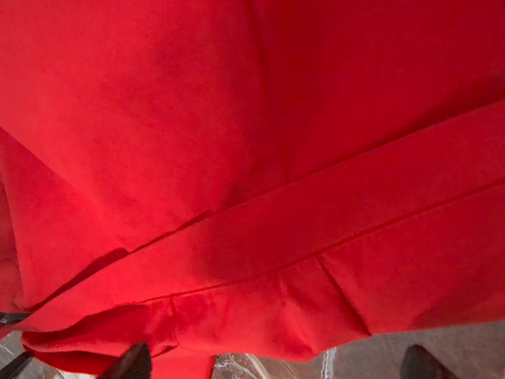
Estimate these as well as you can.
fingertip-to-hem seen at (272,324) distance	0.4 inches.
